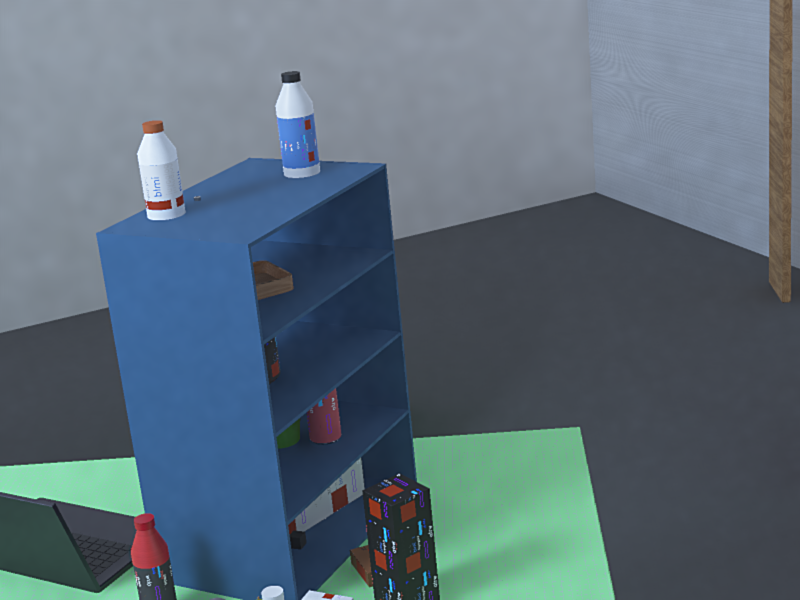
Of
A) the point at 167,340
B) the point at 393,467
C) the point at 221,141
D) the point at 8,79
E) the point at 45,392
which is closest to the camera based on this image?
the point at 167,340

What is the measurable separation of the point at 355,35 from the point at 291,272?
12.387 feet

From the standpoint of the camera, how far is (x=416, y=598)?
6.842ft

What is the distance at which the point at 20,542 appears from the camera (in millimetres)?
2232

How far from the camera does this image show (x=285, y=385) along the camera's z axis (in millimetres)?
2193

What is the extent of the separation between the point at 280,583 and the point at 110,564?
334 mm

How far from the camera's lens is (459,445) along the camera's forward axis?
2607 millimetres

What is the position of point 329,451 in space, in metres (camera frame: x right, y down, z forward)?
(-0.115, 0.248, 2.290)

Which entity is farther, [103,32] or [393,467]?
[103,32]

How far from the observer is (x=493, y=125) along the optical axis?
628.8cm

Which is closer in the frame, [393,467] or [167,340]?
[167,340]

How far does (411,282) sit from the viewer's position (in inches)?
223.41

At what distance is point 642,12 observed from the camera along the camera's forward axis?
5.96 m

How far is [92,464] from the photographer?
2673 millimetres

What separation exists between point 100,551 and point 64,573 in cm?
10.4

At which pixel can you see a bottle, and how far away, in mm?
[151, 561], 2084 mm

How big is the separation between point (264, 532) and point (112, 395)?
9.419 ft

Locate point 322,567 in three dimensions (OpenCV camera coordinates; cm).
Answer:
(-12.3, 42.6, 223.1)
